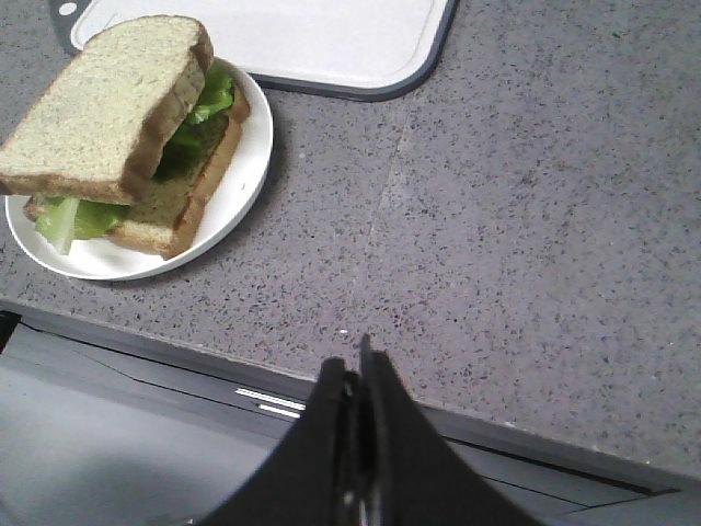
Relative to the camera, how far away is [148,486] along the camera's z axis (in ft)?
3.653

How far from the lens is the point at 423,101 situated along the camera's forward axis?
36.9 centimetres

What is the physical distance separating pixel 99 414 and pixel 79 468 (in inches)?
4.37

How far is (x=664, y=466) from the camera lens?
246 mm

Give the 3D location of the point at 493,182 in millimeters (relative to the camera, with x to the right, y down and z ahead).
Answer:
(89, -41, 330)

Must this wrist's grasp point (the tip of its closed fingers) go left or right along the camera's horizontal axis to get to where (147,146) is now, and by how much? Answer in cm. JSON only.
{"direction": "left", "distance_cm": 11.2}

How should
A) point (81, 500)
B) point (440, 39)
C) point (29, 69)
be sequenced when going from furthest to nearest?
point (81, 500) > point (29, 69) > point (440, 39)

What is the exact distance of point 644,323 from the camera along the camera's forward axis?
0.277 meters

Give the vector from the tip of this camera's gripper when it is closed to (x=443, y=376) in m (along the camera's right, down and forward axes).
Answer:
(0.047, 0.034, 0.164)

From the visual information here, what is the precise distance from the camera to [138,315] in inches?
12.80

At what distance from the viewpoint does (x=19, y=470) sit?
116.2 centimetres

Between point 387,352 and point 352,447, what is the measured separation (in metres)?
0.202

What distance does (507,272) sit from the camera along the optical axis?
0.989 feet

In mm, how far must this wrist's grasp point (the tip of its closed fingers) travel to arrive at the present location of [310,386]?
190

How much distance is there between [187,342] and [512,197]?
20.8 cm

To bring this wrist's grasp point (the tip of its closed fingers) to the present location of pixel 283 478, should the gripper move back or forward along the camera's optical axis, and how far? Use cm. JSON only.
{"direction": "back", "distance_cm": 4.5}

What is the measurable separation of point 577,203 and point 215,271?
21.9cm

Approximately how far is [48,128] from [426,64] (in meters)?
0.245

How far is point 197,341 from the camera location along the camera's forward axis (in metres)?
0.311

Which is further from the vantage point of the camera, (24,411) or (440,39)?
(24,411)

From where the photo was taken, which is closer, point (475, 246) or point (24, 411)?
point (475, 246)

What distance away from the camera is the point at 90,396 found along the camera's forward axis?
121.3 centimetres

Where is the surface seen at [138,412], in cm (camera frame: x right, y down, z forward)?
(-45.3, 35.3, 118.0)

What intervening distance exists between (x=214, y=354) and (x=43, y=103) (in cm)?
19.5

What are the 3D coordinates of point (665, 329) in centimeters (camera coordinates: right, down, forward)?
(16.0, 4.0, 27.4)

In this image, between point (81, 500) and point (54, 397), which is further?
point (54, 397)

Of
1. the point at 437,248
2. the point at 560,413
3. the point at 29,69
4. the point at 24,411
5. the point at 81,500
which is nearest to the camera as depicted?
the point at 560,413
